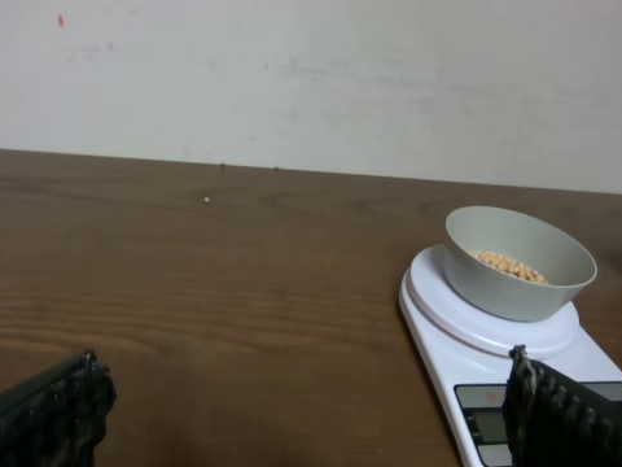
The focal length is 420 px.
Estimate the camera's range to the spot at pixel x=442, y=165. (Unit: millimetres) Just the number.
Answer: 658
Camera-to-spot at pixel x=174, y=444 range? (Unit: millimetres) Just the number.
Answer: 245
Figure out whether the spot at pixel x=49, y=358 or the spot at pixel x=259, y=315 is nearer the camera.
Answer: spot at pixel x=49, y=358
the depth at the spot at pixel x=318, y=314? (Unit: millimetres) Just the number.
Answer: 360
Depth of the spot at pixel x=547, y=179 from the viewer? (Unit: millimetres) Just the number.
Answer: 707
